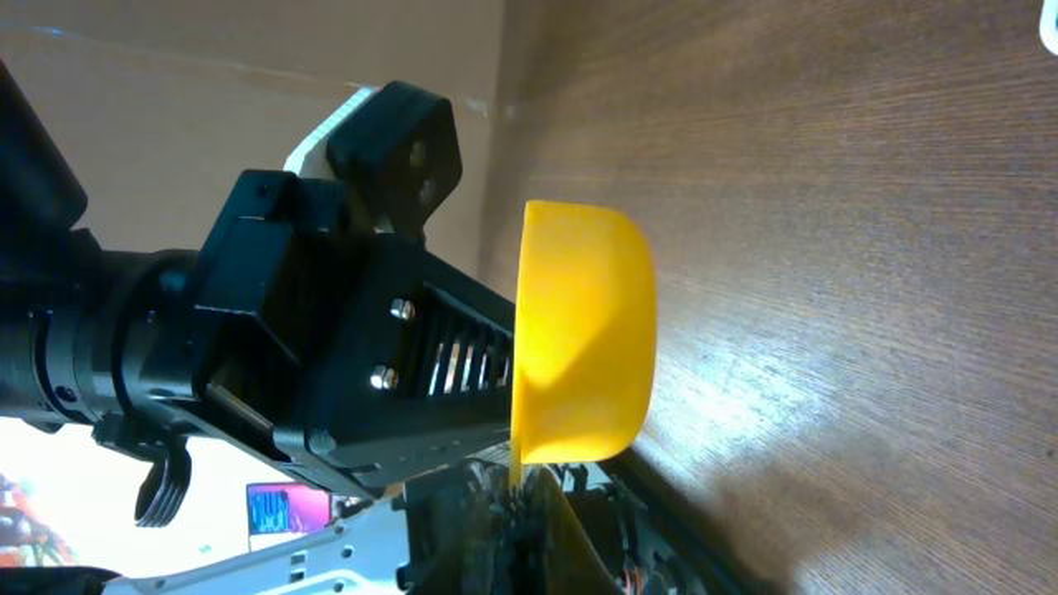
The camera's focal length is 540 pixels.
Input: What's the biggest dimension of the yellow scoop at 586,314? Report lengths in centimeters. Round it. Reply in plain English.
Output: Best guess, 5 cm.
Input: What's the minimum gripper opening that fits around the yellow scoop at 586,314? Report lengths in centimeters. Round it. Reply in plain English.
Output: Somewhere near 3 cm.
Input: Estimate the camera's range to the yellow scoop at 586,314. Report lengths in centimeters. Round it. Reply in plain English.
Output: About 10 cm from the camera.
